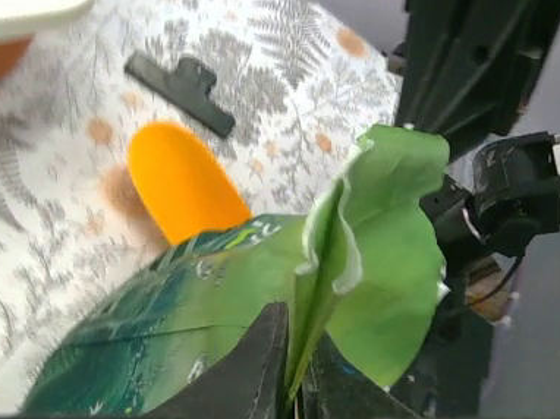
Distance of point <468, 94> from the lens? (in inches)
Close to 10.9 in.

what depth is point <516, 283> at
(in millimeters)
Somewhere near 630 mm.

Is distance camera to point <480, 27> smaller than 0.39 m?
yes

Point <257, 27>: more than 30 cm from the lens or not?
yes

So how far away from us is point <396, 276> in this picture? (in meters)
The camera is 0.192 m from point <396, 276>.

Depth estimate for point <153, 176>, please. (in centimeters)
Maybe 40.6 cm.

